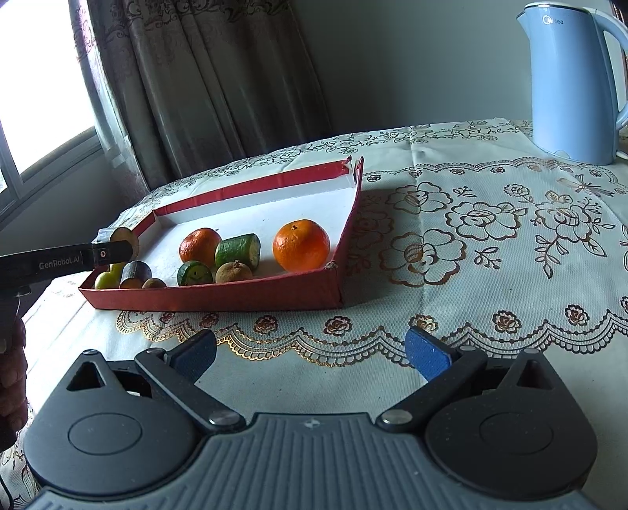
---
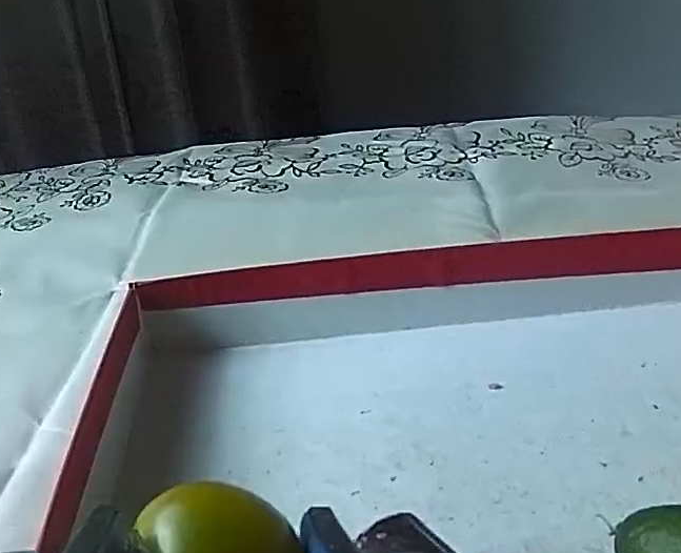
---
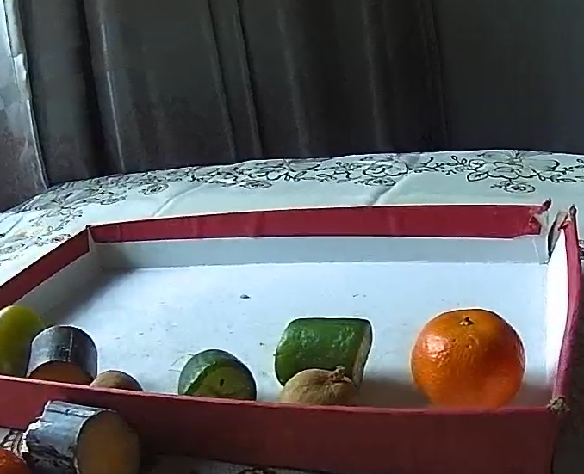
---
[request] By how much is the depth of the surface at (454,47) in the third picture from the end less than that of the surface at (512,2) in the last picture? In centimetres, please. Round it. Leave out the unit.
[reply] 45
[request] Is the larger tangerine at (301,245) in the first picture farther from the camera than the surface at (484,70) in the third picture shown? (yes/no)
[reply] No
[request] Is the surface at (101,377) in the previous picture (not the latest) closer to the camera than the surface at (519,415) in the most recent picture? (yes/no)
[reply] No
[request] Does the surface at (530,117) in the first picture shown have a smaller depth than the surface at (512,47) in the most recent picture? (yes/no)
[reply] Yes
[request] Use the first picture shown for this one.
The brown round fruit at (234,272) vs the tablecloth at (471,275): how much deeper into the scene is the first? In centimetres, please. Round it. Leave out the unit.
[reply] 4
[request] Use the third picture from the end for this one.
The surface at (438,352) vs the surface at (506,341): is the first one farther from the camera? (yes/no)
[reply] No
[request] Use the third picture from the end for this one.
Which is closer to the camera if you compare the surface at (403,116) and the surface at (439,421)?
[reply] surface at (439,421)
